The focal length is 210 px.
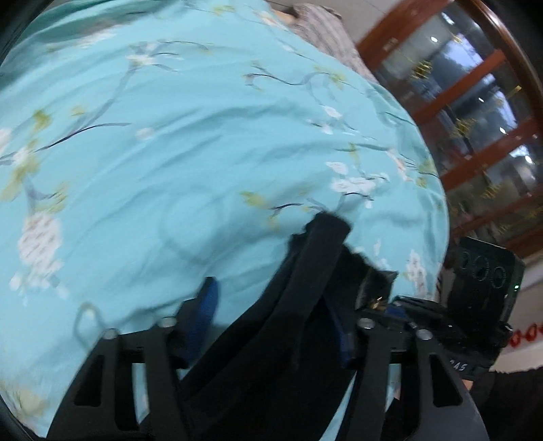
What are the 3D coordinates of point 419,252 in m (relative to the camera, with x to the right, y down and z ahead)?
(0.189, 0.030, 0.208)

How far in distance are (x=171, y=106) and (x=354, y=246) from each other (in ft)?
0.586

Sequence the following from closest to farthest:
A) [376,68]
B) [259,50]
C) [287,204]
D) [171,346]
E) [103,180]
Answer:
[171,346], [103,180], [287,204], [259,50], [376,68]

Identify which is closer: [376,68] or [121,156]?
[121,156]

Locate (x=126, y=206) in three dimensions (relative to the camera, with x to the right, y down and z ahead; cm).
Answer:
(-8.0, -1.2, 9.9)

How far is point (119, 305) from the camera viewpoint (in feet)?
0.260

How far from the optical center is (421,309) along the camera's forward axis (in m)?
0.140

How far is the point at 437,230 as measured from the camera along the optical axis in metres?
0.243

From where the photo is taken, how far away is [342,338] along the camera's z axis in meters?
0.072

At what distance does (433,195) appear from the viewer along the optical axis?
0.253m

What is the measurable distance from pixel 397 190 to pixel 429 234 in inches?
3.51

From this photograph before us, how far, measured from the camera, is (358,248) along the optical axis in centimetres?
15.9

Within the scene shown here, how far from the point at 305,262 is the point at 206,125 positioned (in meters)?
0.115

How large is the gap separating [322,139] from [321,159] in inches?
1.20

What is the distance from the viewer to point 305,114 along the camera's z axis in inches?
7.48

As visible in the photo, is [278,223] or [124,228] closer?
[124,228]

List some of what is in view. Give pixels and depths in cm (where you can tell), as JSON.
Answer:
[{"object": "wooden glass-fronted cabinet", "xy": [475, 102]}, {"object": "teal flowered bedcover", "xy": [170, 153], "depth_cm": 11.8}, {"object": "black pants", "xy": [316, 258], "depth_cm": 10.6}]

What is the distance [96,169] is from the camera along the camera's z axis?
0.094m
